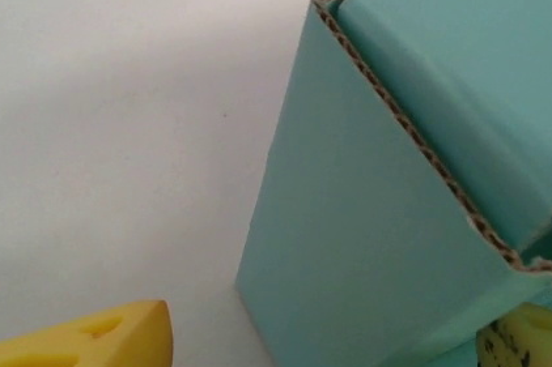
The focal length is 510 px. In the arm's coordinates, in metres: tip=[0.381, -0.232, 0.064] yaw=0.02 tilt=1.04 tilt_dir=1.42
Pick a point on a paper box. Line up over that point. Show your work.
Paper box: at (359, 254)
Where the gripper would land: (326, 324)
Gap right in the image ≈ -0.001 m
Gap up in the image ≈ 0.005 m
Image right, in the arm's axes = (cos(yaw), sin(yaw)) = (cos(0.02), sin(0.02)) = (1.000, 0.020)
Image up, in the arm's axes = (-sin(yaw), cos(yaw)) = (-0.020, 1.000)
Move = gap right × image right + gap up × image up = -0.001 × (1.000, 0.020) + 0.005 × (-0.020, 1.000) = (-0.001, 0.005) m
New position = tip + move = (0.381, -0.232) + (-0.001, 0.005) = (0.380, -0.227) m
Length of the move = √((-0.001)² + 0.005²) = 0.005 m
Lined up to begin with (within 0.02 m)? 0.005 < 0.02, so yes
